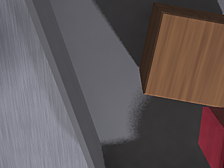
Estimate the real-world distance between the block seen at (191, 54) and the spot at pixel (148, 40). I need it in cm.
3.8 cm
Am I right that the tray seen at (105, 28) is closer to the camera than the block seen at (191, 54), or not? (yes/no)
no
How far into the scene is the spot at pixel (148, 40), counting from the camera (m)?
0.199 m
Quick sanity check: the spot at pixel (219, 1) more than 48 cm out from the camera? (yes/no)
no
